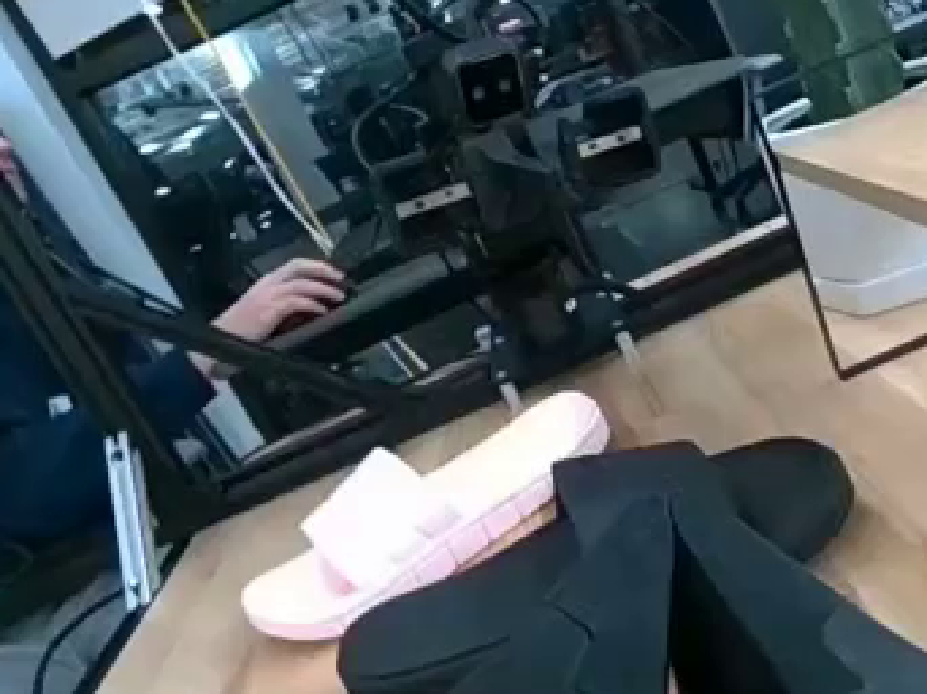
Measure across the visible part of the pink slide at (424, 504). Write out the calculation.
Physical size ≈ 25.0 cm
Endpoints: (244, 605), (597, 408)
Size in pixels = √((597 − 244)² + (605 − 408)²) = 404 px
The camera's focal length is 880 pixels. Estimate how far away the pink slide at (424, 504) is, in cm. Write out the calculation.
Depth = focal length × physical size ÷ size in pixels = 880 × 25.0 ÷ 404 = 54.5 cm
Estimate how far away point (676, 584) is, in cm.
8.4
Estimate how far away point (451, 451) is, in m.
0.709
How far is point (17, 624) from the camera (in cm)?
79.1
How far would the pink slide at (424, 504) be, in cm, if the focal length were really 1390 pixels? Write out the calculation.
Depth = focal length × physical size ÷ size in pixels = 1390 × 25.0 ÷ 404 = 86.0 cm
